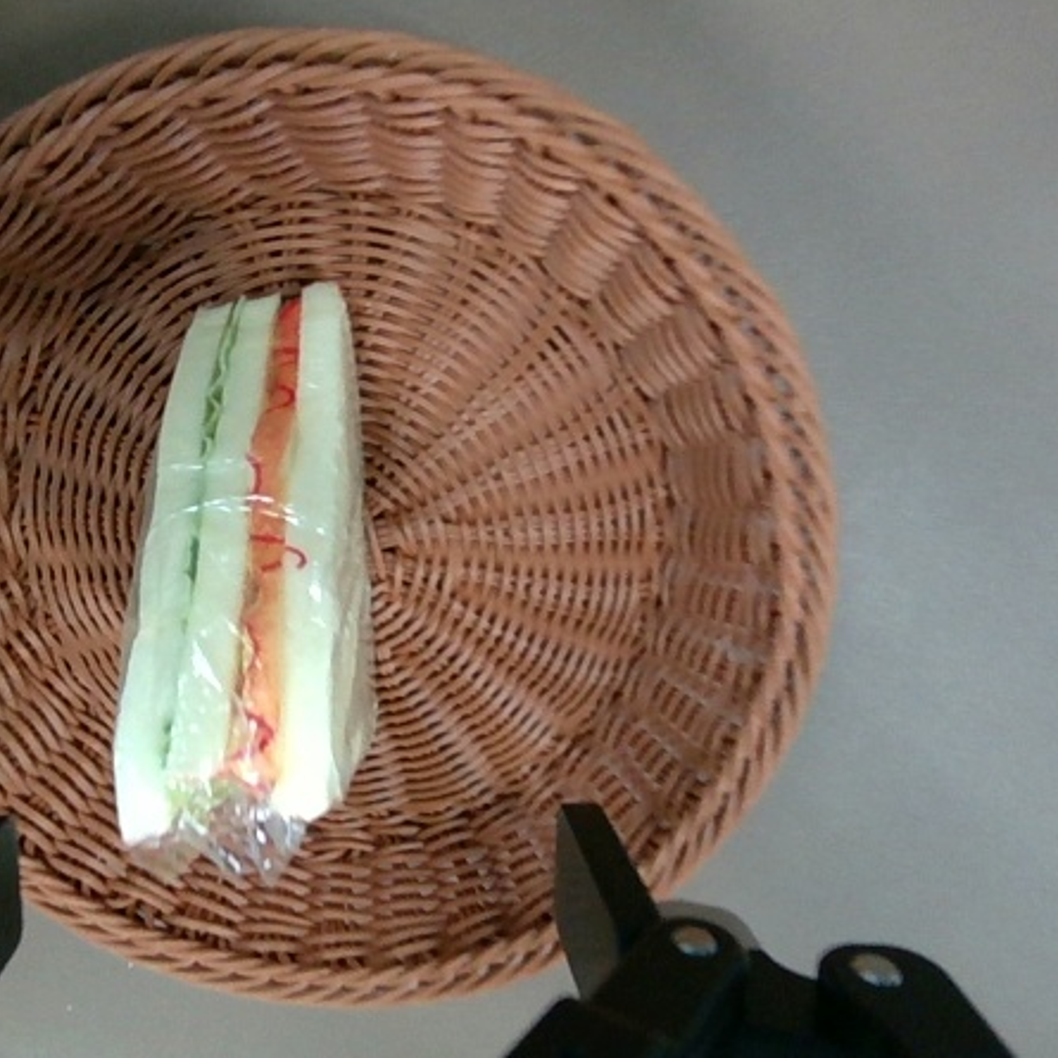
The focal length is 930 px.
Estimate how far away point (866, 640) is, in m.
0.319
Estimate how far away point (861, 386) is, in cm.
29.8
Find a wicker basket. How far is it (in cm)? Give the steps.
Pixel: (609, 514)
Edge pixels: (326, 32), (326, 1004)
Size in pixels = 1004 - 32 = 972 px
Real size ≈ 29.1 cm
Depth = focal length × real size / size in pixels = 930 × 29.1 / 972 = 27.8 cm
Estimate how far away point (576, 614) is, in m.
0.303
